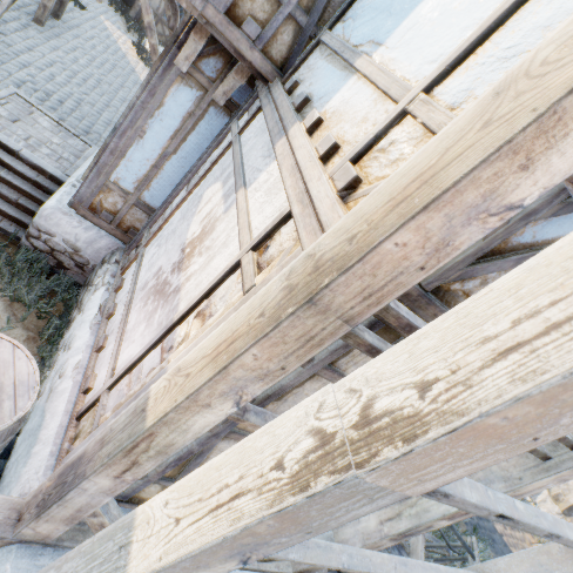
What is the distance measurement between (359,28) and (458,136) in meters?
2.10

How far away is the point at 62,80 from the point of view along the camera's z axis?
8.72 meters

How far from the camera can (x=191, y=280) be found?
2855 mm

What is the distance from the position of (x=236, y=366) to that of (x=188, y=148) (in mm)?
3746

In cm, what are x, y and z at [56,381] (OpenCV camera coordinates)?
(-233, 95, 369)

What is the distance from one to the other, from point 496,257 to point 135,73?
1440 centimetres

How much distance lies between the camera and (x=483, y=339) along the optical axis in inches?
34.3

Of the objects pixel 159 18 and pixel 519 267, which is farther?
pixel 159 18

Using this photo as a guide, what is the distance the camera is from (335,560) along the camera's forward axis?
6.37 feet

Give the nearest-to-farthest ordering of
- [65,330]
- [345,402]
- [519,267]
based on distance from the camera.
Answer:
[519,267] → [345,402] → [65,330]

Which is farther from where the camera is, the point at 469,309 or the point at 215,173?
the point at 215,173

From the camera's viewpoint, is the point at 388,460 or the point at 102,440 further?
the point at 102,440

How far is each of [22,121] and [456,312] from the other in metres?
7.09

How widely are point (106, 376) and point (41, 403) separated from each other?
3.81ft

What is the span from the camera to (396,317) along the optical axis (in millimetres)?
1651

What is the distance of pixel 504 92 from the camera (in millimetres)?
1152

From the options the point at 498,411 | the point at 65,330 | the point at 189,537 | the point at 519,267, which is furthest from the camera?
the point at 65,330

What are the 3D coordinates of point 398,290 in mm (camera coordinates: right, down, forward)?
(403, 12, 1400)

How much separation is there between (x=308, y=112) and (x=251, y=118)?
3.68 ft

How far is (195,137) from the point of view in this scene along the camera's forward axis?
4465mm

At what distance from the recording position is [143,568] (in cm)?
134

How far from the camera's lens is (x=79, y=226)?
4886 millimetres

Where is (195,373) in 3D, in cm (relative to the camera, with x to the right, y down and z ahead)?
(-42, 40, 172)
